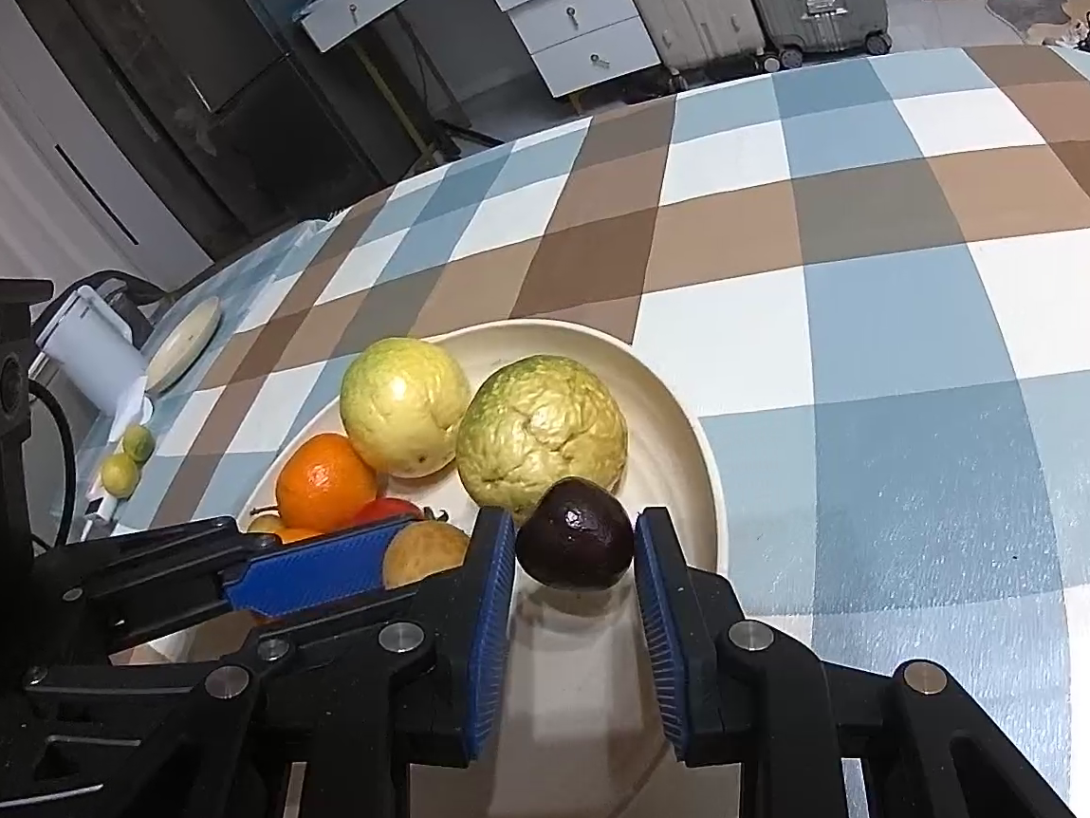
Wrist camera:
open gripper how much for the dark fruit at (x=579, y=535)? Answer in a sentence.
The estimated width of the dark fruit at (x=579, y=535) is 2.4 cm.

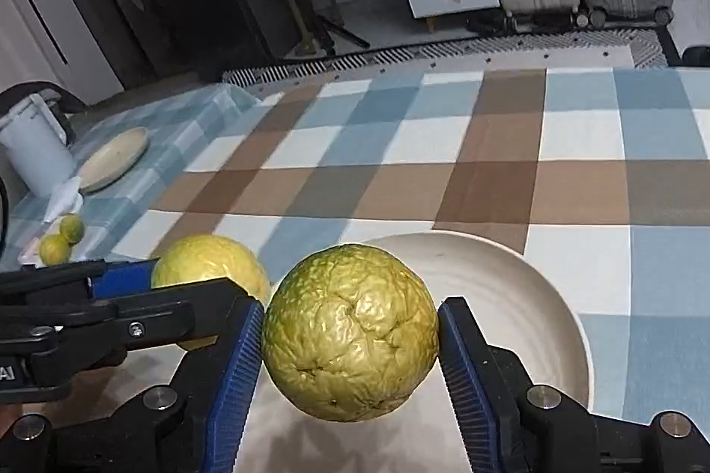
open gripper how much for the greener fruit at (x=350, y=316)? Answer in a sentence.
The estimated width of the greener fruit at (x=350, y=316) is 4.4 cm.

